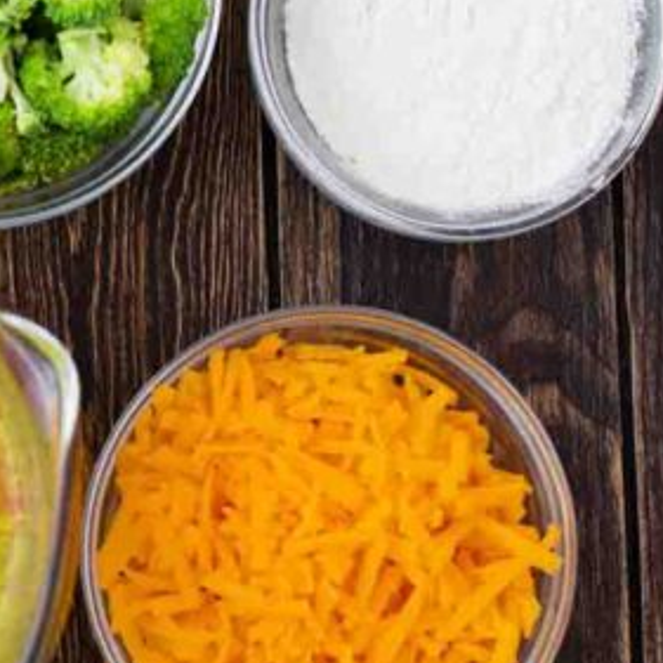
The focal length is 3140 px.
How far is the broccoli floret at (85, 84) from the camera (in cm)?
76.2
